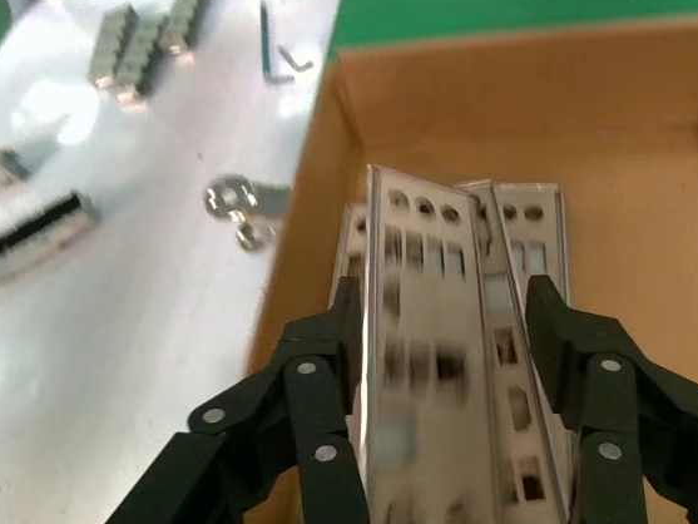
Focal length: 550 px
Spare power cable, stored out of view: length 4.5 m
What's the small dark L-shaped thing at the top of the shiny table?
It looks like a hex key.

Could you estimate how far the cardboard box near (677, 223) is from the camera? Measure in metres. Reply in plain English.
The camera is separated from the cardboard box near (677, 223) by 0.214 m.

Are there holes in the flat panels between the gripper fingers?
Yes, several.

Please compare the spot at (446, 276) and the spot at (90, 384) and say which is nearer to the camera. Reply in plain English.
Between the spot at (446, 276) and the spot at (90, 384), the lens is nearest to the spot at (446, 276).

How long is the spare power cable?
4.5 m

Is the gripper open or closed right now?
The gripper is open, with its fingers apart.

